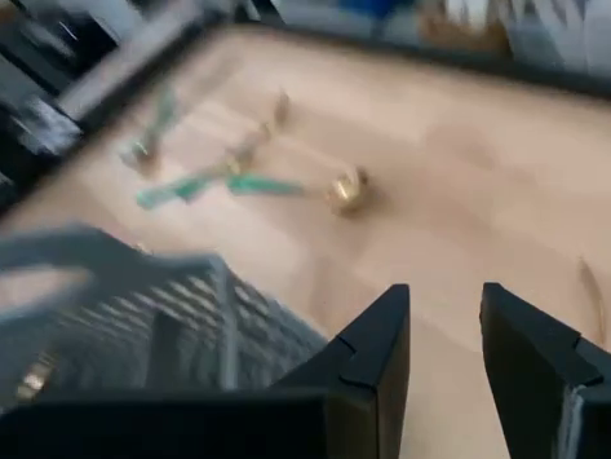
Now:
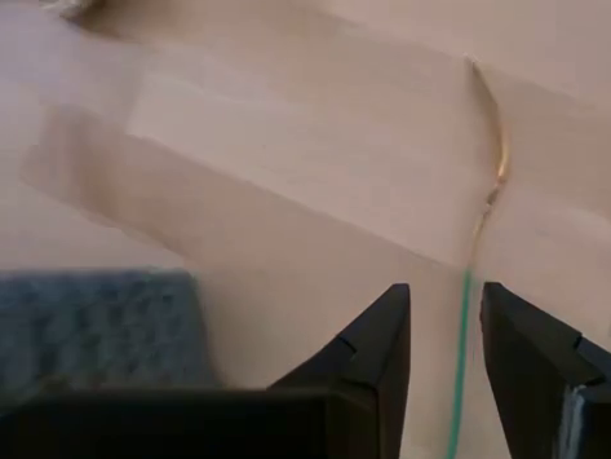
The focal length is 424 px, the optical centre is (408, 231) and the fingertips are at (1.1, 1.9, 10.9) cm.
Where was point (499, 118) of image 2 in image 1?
[601, 299]
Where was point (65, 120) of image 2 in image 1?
[317, 263]
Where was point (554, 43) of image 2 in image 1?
out of view
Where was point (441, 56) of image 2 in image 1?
[561, 256]
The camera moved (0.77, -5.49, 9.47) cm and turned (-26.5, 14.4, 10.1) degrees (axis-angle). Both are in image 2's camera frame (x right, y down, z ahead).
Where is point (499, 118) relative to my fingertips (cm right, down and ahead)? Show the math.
Match in image 1: (601, 299)
Lens distortion: small
With the camera's turn undone = (601, 299) rotated by (26.5, -14.4, -10.1) degrees = (480, 75)
Disparity in y = 75 - 118 = -43 px
Pixels from centre = 75 - 231 = -156 px
Depth = (focal length × move down - pixels from centre × move ahead) / disparity = (424 × (-5.49) - (-156) × 9.47) / (-43) = (-2327.76 - (-1477.32)) / (-43) = -850.44 / (-43) = 19.8 cm
Right of the camera = (x - centre x) × depth / focal length = (499 - 408) × 19.8 / 424 = 4.2 cm
Down from the camera = (y - centre y) × depth / focal length = (118 - 231) × 19.8 / 424 = -5.3 cm
Offset = (right, down, depth) - fingertips = (4.2, -5.3, 19.8) - (1.1, 1.9, 10.9) = (3.1, -7.2, 8.9) cm
If I closed now, would that point be between the fingertips? no
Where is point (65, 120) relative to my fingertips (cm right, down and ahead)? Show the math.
Match in image 1: (317, 263)
Lens distortion: small
With the camera's turn undone = (317, 263) rotated by (26.5, -14.4, -10.1) degrees = (173, 81)
Disparity in x = 173 - 65 = 108 px
Pixels from centre = 173 - 408 = -235 px
Depth = (focal length × move right - pixels from centre × move ahead) / disparity = (424 × 0.77 - (-235) × 9.47) / 108 = (326.48 - (-2225.45)) / 108 = 2551.93 / 108 = 23.6 cm
Right of the camera ≈ -19.3 cm
Down from the camera ≈ -6.3 cm
Offset = (right, down, depth) - fingertips = (-19.3, -6.3, 23.6) - (1.1, 1.9, 10.9) = (-20.4, -8.2, 12.7) cm
If I closed now, would that point be between the fingertips? no
